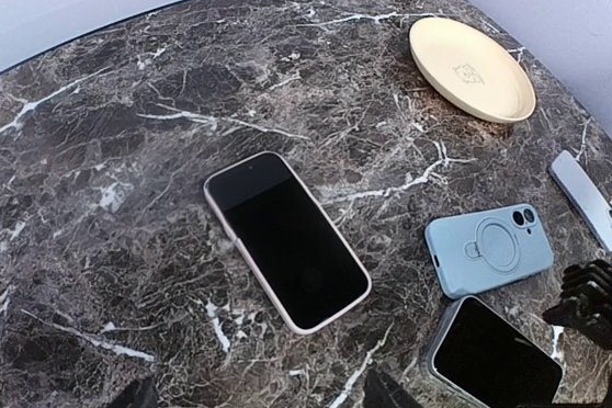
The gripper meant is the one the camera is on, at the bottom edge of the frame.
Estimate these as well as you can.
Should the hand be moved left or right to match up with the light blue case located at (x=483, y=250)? Right.
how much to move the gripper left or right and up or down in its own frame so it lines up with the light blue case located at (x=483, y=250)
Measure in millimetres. Right: 207 millimetres; down: 79 millimetres.
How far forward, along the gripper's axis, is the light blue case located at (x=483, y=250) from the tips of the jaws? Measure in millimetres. 192 millimetres.
